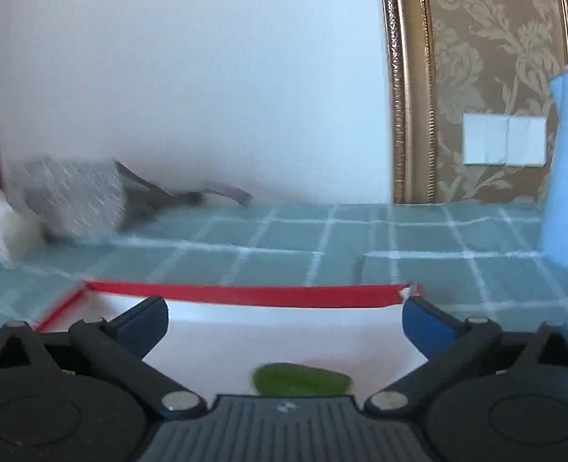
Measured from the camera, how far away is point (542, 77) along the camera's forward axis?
1.576 ft

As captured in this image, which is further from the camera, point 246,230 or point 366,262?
point 246,230

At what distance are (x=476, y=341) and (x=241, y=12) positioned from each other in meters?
0.76

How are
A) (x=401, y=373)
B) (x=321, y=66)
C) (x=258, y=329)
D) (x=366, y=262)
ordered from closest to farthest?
1. (x=401, y=373)
2. (x=258, y=329)
3. (x=366, y=262)
4. (x=321, y=66)

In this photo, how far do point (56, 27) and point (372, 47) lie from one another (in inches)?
33.58

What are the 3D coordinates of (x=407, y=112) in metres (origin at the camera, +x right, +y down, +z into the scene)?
(0.211, -0.200, 0.559)

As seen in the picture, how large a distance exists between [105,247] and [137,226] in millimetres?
81

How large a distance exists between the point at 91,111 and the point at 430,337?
37.27 inches

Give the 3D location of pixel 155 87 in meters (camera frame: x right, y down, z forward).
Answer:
(-0.299, -0.328, 0.740)

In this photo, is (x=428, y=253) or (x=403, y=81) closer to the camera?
(x=428, y=253)

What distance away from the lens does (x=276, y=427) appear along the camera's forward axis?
2.03 inches

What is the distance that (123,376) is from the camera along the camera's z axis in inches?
2.54

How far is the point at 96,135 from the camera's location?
0.82 m

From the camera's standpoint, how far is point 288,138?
0.72m

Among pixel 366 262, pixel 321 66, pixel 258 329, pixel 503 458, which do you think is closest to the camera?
pixel 503 458

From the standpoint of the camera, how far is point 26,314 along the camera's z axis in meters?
0.32

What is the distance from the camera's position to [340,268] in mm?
390

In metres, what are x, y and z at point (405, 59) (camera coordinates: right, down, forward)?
(0.206, -0.287, 0.526)

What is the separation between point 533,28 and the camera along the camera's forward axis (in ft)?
1.48

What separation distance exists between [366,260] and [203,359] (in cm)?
21.9

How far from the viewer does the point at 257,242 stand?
0.47 meters

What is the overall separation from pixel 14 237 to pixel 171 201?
317mm

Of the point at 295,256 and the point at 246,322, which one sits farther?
the point at 295,256
